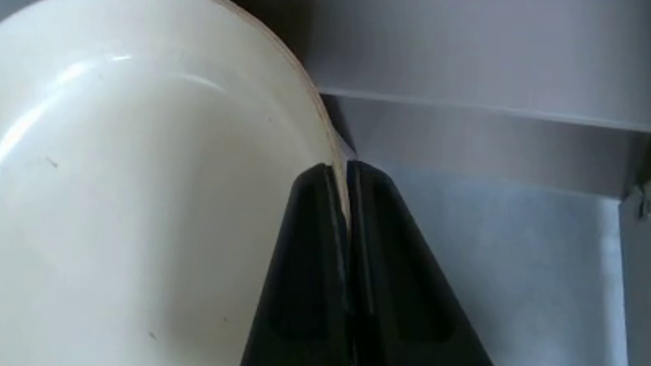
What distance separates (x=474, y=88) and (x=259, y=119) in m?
0.450

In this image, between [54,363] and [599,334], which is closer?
[54,363]

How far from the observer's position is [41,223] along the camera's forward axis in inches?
6.78

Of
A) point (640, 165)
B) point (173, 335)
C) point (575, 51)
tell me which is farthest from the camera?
point (640, 165)

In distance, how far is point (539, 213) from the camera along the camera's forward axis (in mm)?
875

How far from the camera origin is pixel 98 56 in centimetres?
17.3

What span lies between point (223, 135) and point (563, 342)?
33.49 inches

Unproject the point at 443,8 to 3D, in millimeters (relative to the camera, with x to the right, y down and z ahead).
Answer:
(128, -190, 592)

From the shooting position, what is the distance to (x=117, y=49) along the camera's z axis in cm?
17.1

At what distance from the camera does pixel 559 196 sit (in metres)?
0.860

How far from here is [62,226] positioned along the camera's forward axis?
0.172 meters

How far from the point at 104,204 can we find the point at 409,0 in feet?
1.672

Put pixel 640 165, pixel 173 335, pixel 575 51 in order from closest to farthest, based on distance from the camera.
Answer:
pixel 173 335
pixel 575 51
pixel 640 165

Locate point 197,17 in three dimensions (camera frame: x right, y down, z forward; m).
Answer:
(-0.038, -0.049, 0.155)

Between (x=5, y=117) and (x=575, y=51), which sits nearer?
(x=5, y=117)

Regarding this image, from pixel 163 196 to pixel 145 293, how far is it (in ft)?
0.104

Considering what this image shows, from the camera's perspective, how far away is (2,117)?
174mm

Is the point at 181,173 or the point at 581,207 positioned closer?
the point at 181,173

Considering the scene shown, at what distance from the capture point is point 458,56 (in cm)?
57.9

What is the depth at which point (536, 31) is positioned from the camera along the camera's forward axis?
1.831 ft

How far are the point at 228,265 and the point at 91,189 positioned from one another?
54mm

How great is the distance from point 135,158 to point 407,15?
0.491 m

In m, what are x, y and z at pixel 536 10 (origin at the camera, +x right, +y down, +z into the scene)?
(0.217, -0.178, 0.562)
